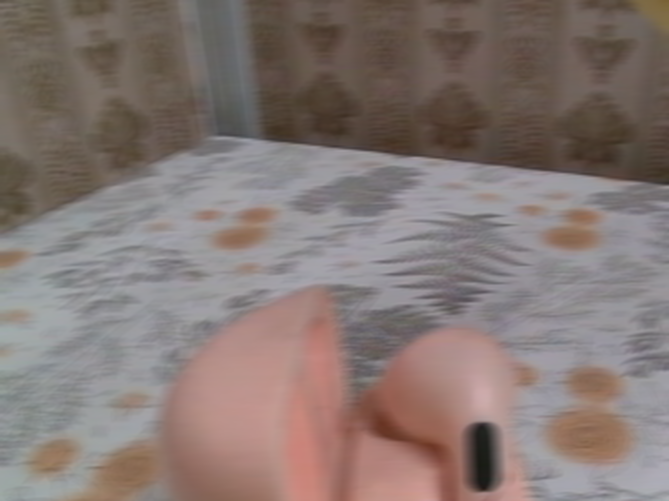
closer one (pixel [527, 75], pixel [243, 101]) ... pixel [527, 75]
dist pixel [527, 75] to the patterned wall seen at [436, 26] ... 9.9 centimetres
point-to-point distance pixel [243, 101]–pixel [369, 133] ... 14.6 centimetres
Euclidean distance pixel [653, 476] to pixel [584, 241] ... 23.8 centimetres
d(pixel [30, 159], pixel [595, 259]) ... 46.1 centimetres
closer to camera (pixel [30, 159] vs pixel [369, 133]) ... pixel [30, 159]
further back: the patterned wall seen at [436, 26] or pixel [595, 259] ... the patterned wall seen at [436, 26]
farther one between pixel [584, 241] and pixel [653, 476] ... pixel [584, 241]
